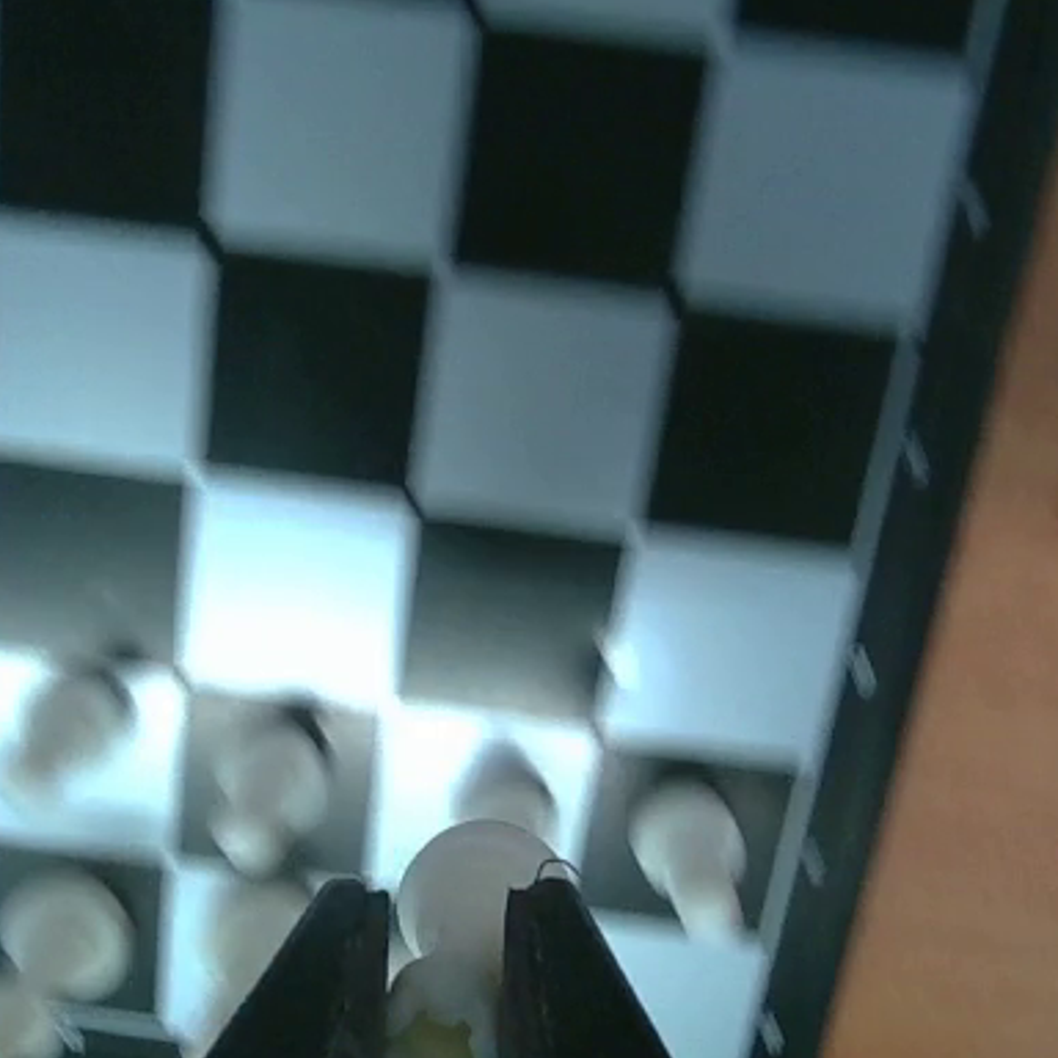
Determine the physical width of the cream-white pawn at (687, 838). I need it in centimetres.

1.5 cm

Work out how far the cream-white pawn at (687, 838) is from the camera's viewpoint. I need it in centimetres.

15.7 cm

